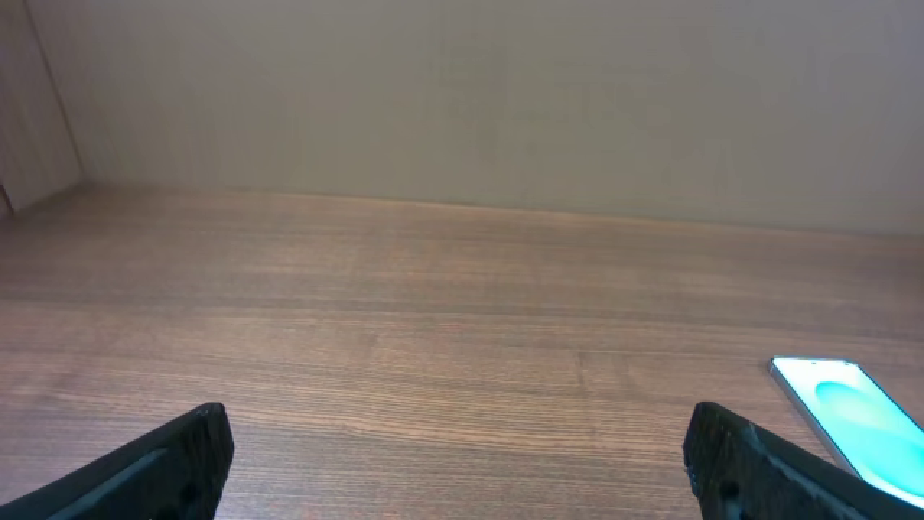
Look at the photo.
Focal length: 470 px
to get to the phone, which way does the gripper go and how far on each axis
279 millimetres to the right; 172 millimetres down; 162 millimetres forward
